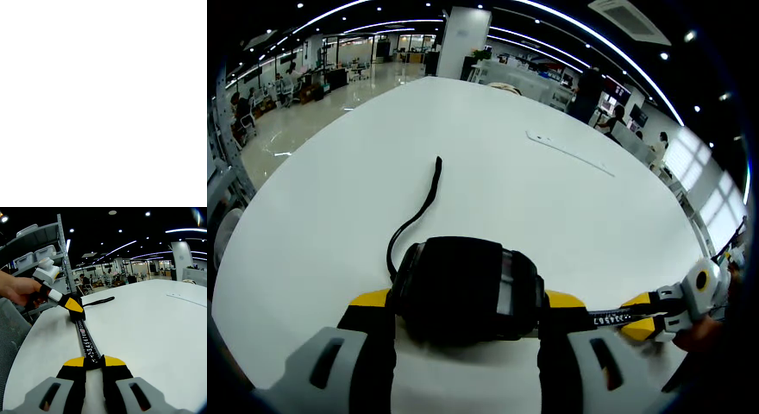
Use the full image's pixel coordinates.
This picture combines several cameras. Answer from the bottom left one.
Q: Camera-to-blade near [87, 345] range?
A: It's 0.140 m away.
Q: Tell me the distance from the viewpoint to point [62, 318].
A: The depth is 0.316 m.
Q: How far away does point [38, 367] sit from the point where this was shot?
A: 0.110 m.
